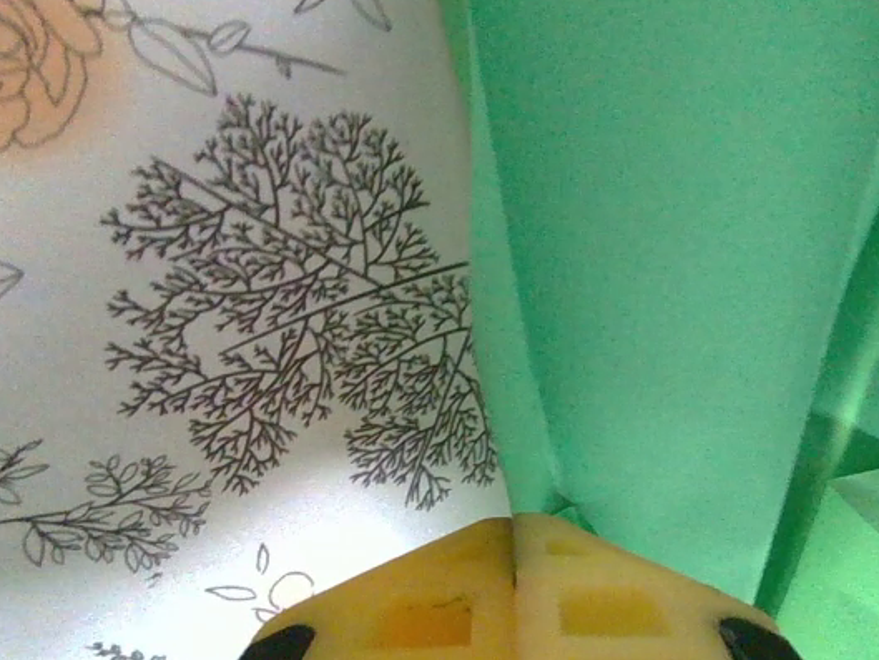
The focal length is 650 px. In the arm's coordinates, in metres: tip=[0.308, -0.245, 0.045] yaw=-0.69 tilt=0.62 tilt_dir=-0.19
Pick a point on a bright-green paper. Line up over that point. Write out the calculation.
Bright-green paper: pixel (692, 123)
Where the gripper would land: (433, 480)
Offset right in the image ≈ 0.056 m
Offset up in the image ≈ 0.064 m
Image right, in the arm's axes = (cos(yaw), sin(yaw)) = (cos(-0.69), sin(-0.69)) = (0.771, -0.637)
Image up, in the arm's axes = (-sin(yaw), cos(yaw)) = (0.637, 0.771)
Move = offset right × image right + offset up × image up = 0.056 × (0.771, -0.637) + 0.064 × (0.637, 0.771) = (0.084, 0.014) m
Target = tip + move = (0.308, -0.245) + (0.084, 0.014) = (0.392, -0.231) m
Distance to move = √(0.084² + 0.014²) = 0.085 m
Lined up to begin with (within 0.02 m)? 0.085 ≥ 0.02, so no
